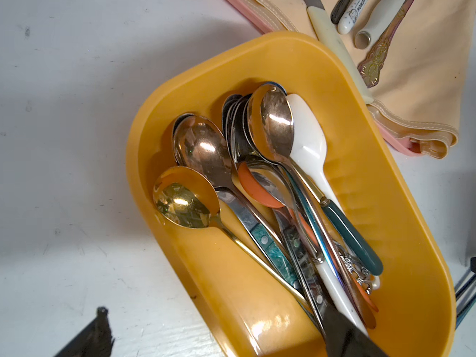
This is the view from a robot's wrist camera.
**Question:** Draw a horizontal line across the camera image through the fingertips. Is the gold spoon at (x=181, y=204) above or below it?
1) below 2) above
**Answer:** 2) above

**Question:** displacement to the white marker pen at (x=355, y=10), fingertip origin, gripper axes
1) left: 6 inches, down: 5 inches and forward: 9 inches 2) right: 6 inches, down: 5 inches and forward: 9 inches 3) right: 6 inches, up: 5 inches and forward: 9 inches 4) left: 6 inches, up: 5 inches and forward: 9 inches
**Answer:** 3) right: 6 inches, up: 5 inches and forward: 9 inches

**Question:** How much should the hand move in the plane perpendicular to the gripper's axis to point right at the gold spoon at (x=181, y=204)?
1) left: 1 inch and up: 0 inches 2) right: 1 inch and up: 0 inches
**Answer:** 1) left: 1 inch and up: 0 inches

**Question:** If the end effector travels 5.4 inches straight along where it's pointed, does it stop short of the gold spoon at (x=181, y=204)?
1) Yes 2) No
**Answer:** 2) No

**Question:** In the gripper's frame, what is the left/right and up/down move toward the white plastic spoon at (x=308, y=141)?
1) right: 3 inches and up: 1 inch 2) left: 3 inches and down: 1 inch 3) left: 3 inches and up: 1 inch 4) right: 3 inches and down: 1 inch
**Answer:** 1) right: 3 inches and up: 1 inch

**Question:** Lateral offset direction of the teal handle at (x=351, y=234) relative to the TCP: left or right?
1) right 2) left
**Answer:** 1) right

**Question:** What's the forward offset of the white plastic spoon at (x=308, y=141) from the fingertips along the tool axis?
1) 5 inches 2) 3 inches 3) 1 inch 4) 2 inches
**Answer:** 1) 5 inches

